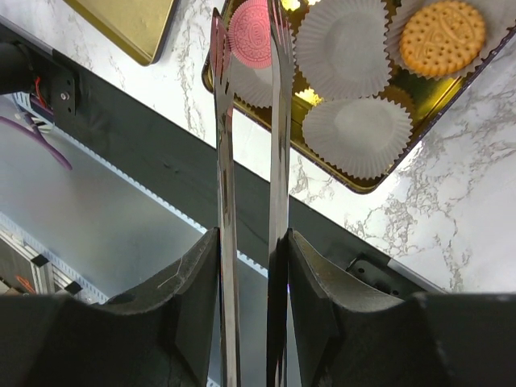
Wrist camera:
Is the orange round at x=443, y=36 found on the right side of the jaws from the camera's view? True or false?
true
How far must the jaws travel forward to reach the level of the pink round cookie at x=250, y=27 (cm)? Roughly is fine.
14 centimeters
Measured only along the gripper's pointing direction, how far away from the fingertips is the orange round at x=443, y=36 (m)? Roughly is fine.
0.12 meters
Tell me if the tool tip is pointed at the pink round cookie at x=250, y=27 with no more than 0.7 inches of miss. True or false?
false
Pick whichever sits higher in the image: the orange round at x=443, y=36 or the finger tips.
the orange round at x=443, y=36
